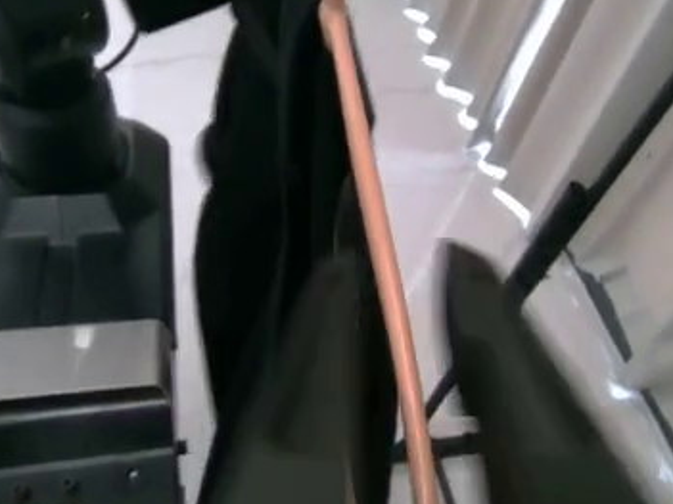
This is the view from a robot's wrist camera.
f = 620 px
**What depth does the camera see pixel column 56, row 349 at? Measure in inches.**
15.5 inches

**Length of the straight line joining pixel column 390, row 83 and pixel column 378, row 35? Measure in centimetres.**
34.1 centimetres

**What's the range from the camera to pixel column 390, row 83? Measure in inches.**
91.2 inches

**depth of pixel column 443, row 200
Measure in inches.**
75.7 inches

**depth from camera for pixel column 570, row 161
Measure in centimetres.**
173.5 centimetres

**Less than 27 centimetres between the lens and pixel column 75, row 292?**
no

